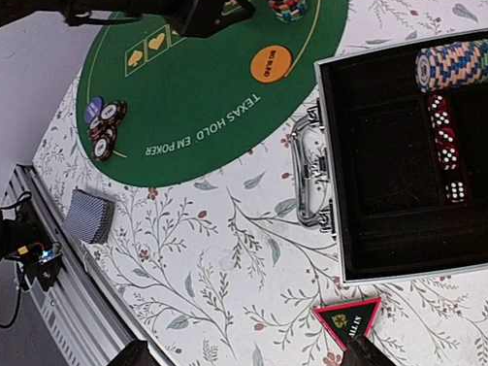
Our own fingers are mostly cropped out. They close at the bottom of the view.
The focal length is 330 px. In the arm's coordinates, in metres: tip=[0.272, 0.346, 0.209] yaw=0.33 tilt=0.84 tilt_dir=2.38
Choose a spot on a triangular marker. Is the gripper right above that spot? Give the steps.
Triangular marker: at (350, 319)
Spot straight below the gripper: (350, 303)
Gap right in the image ≈ -0.001 m
Gap up in the image ≈ -0.015 m
Image right, in the arm's axes = (cos(yaw), sin(yaw)) = (cos(0.33), sin(0.33)) = (0.946, 0.324)
Image up, in the arm's axes = (-sin(yaw), cos(yaw)) = (-0.324, 0.946)
Move = gap right × image right + gap up × image up = -0.001 × (0.946, 0.324) + (-0.015) × (-0.324, 0.946) = (0.004, -0.015) m
Target = tip + move = (0.272, 0.346) + (0.004, -0.015) = (0.276, 0.331) m
Length of the move = √(0.004² + (-0.015)²) = 0.016 m
Lined up (within 0.02 m)? 0.016 < 0.02, so yes
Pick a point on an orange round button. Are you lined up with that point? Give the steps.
Orange round button: at (271, 66)
Spot straight below the gripper: (350, 303)
Gap right in the image ≈ -0.060 m
Gap up in the image ≈ 0.250 m
Image right, in the arm's axes = (cos(yaw), sin(yaw)) = (cos(0.33), sin(0.33)) = (0.946, 0.324)
Image up, in the arm's axes = (-sin(yaw), cos(yaw)) = (-0.324, 0.946)
Move = gap right × image right + gap up × image up = -0.060 × (0.946, 0.324) + 0.250 × (-0.324, 0.946) = (-0.138, 0.217) m
Target = tip + move = (0.272, 0.346) + (-0.138, 0.217) = (0.134, 0.563) m
Length of the move = √((-0.138)² + 0.217²) = 0.257 m
Lined up (within 0.02 m)? 0.257 ≥ 0.02, so no
